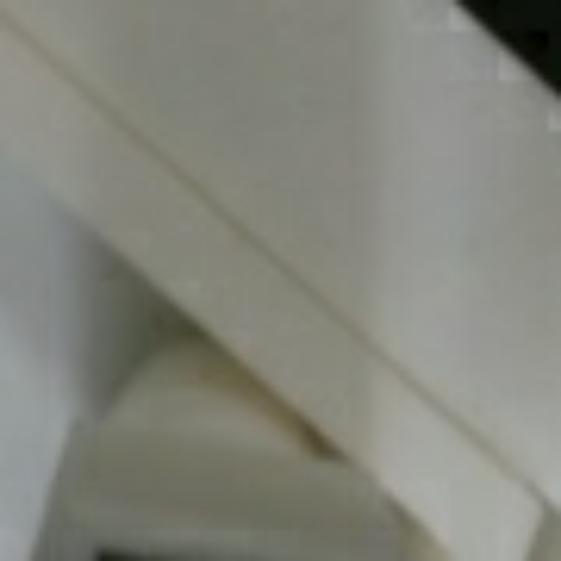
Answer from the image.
camera-to-point [464, 389] distance - 103 mm
camera-to-point [221, 389] distance - 112 mm
camera-to-point [208, 152] distance - 99 mm
